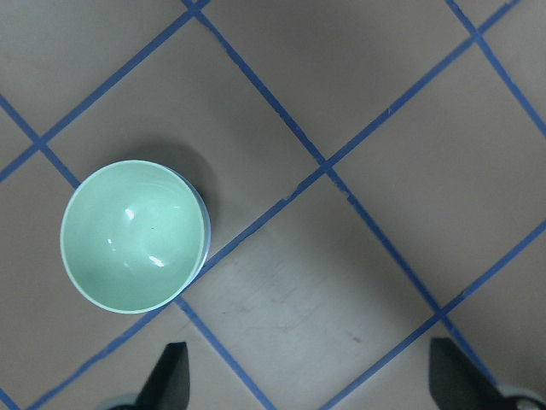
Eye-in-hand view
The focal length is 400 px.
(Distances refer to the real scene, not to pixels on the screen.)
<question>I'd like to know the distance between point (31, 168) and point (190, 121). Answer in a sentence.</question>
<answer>The real-world distance between point (31, 168) and point (190, 121) is approximately 19.7 centimetres.</answer>
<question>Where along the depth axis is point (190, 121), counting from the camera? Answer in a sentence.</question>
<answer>In this image, the depth of point (190, 121) is roughly 47.3 centimetres.</answer>
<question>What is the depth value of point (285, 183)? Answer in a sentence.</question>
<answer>From the viewpoint of this photo, point (285, 183) is 48.4 centimetres away.</answer>
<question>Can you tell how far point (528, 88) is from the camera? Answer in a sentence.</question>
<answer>Point (528, 88) has a depth from the camera of 48.9 centimetres.</answer>
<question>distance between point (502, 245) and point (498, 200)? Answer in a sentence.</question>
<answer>The straight-line distance between point (502, 245) and point (498, 200) is 5.8 centimetres.</answer>
